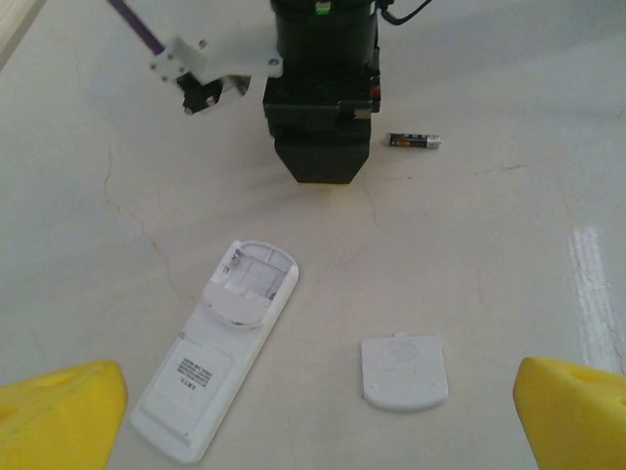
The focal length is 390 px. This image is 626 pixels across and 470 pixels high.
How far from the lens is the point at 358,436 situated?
0.749ft

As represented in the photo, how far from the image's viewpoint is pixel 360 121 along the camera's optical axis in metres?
0.237

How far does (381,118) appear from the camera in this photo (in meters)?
0.328

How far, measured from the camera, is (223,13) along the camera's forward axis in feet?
1.442

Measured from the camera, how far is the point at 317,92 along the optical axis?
0.707 ft

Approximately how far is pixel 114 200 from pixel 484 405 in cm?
33.3

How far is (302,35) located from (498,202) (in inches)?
6.88

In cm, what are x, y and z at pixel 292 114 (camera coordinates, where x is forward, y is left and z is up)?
(21.7, 1.2, 6.7)

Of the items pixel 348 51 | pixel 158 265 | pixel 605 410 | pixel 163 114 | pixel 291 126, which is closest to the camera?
pixel 605 410

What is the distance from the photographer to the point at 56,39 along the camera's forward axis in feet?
1.609

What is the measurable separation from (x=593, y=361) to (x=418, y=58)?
0.272 m

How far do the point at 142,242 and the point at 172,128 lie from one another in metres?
0.122

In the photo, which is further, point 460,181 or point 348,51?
point 460,181

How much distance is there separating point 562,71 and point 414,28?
0.135 meters

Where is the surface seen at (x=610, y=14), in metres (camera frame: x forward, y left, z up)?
(0.325, -0.251, 0.186)

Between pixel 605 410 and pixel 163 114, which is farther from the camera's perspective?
pixel 163 114

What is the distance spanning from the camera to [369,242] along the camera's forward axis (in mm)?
281

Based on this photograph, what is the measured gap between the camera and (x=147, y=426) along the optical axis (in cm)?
24.4

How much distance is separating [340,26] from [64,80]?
0.400 meters

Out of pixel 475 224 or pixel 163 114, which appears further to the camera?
pixel 163 114

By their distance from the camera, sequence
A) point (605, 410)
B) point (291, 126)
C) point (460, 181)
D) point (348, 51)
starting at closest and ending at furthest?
point (605, 410)
point (348, 51)
point (291, 126)
point (460, 181)

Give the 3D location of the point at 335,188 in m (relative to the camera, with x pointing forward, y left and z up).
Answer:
(0.307, -0.018, 0.037)

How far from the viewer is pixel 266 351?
0.858ft
